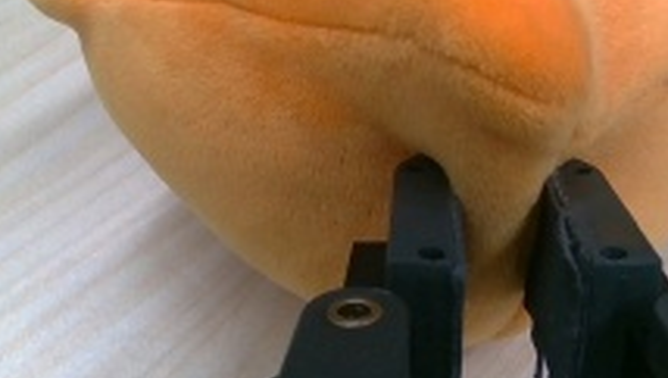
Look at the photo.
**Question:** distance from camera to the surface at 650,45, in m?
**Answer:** The surface at 650,45 sits about 0.085 meters away.

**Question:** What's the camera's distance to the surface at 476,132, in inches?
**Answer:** The surface at 476,132 sits about 3.4 inches away.

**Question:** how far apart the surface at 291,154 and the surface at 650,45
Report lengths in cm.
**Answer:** Estimated: 5.2 centimeters.

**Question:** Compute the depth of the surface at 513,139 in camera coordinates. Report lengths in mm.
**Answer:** Roughly 84 millimeters.

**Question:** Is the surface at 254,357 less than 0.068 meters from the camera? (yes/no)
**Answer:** no

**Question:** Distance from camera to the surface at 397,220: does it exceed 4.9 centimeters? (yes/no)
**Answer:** yes

